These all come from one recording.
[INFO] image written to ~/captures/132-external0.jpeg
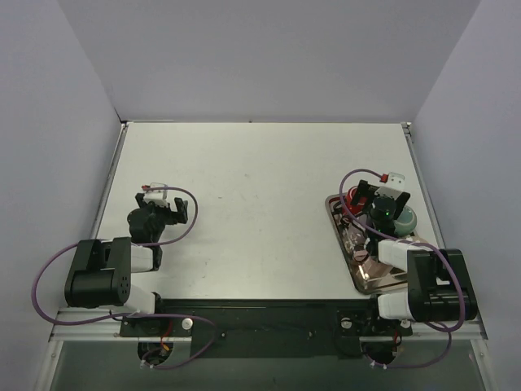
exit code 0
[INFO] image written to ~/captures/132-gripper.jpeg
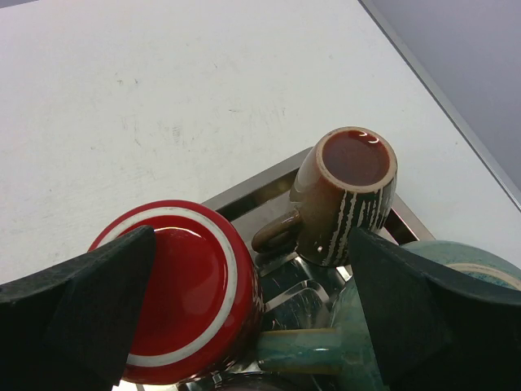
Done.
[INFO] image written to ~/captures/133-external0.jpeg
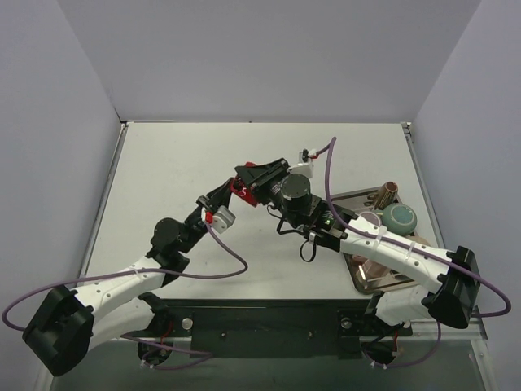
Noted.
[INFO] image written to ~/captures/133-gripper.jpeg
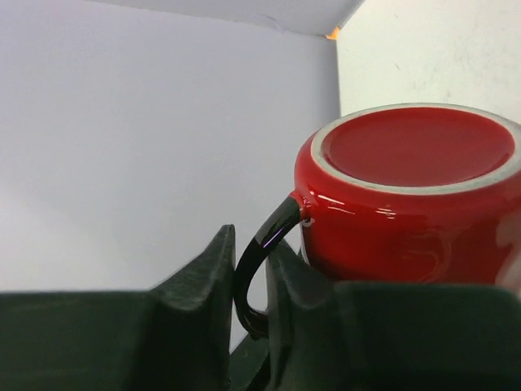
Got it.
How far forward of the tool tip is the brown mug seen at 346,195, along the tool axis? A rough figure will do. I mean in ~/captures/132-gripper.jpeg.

approximately 18 millimetres

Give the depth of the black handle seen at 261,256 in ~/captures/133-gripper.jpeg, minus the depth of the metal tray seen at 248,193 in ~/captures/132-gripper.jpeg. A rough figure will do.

-122 millimetres

